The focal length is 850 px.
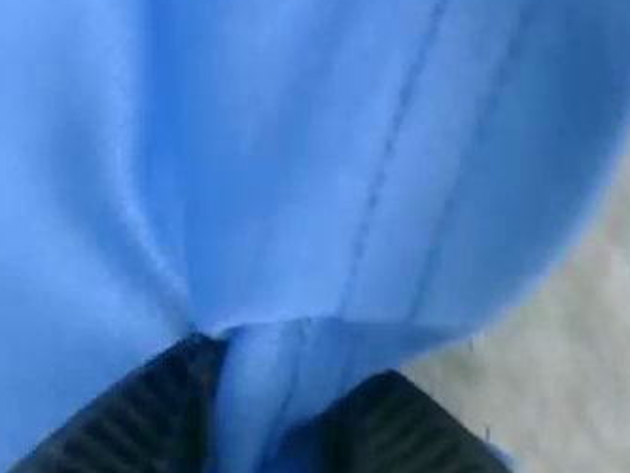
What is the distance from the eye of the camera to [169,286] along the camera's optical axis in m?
0.130

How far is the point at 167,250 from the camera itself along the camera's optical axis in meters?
0.128

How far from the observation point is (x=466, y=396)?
162 mm

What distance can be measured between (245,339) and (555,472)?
8.4 cm

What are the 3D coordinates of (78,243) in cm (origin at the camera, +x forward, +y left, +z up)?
(12.8, 3.5, -0.1)

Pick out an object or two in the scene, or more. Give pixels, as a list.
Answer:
- blue shirt [84, 46]

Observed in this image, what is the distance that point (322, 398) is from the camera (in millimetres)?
121

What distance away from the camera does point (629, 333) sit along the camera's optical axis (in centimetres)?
17.0

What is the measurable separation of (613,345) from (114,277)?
0.326 feet

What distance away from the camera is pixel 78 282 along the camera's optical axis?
0.422 ft

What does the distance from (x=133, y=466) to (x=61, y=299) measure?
3.8 centimetres

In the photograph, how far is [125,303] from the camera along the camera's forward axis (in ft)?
0.427

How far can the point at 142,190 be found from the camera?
0.417 feet

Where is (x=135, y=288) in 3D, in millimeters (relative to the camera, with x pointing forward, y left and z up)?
(130, 27, -8)

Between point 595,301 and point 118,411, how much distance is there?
0.099 metres
